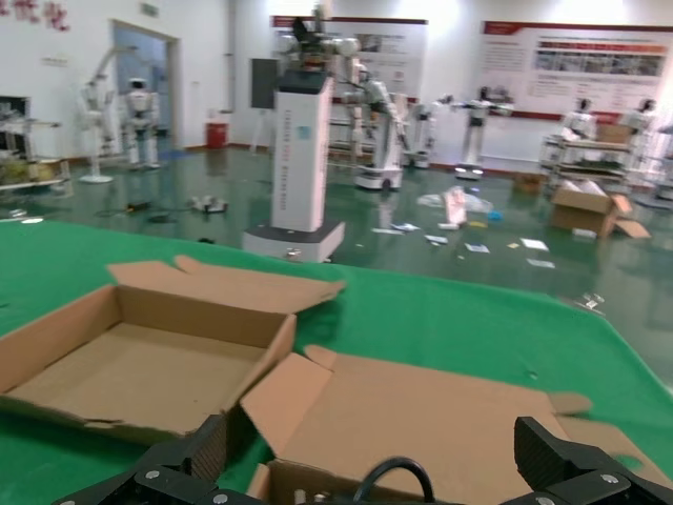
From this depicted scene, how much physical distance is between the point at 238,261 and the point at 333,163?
18.073ft

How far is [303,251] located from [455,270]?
1.208m

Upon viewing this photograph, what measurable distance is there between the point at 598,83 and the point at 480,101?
161.3cm

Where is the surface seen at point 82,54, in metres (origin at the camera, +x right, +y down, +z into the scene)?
(-3.098, -2.428, 4.922)

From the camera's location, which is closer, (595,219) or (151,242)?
(151,242)

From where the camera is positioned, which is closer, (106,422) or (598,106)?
(106,422)

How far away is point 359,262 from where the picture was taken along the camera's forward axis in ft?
9.936

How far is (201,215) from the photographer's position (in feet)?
12.941

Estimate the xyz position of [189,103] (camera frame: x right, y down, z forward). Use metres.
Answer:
(-2.357, -2.396, 6.485)

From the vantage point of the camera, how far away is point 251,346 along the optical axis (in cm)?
51.2

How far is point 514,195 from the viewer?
5.977m

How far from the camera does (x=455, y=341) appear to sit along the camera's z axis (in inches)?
22.20

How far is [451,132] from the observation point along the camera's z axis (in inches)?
255.40

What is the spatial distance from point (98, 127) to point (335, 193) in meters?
3.148

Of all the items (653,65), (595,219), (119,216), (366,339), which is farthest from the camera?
(653,65)

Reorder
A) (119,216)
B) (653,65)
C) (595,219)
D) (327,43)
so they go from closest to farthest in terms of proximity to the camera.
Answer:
(327,43) → (119,216) → (595,219) → (653,65)

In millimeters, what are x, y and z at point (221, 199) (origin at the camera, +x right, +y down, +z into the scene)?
(-1285, -609, 4508)

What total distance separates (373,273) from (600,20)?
22.236ft

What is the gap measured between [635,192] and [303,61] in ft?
17.540

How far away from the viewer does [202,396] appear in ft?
1.375

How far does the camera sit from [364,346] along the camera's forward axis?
21.05 inches

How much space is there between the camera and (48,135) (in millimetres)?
4375

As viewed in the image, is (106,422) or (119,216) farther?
(119,216)
